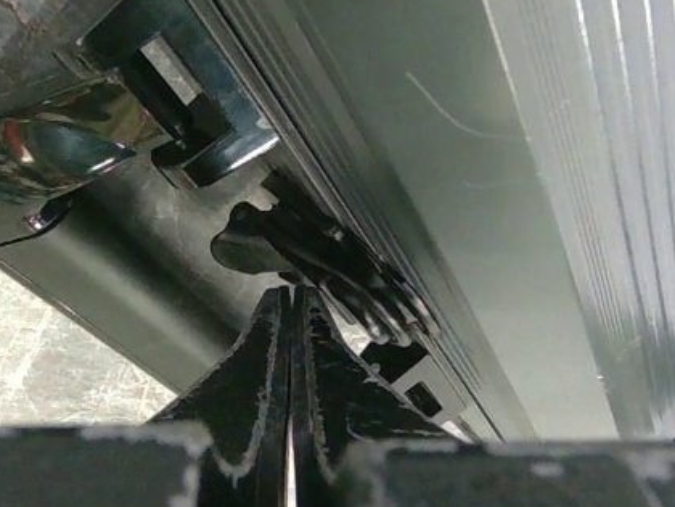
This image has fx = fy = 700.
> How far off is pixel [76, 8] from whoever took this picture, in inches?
4 in
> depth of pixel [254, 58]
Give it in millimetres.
93 mm
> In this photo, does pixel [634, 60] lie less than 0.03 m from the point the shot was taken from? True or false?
false
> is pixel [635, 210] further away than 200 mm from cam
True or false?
false
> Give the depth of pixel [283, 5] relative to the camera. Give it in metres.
0.07 m
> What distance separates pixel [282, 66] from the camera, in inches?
3 in
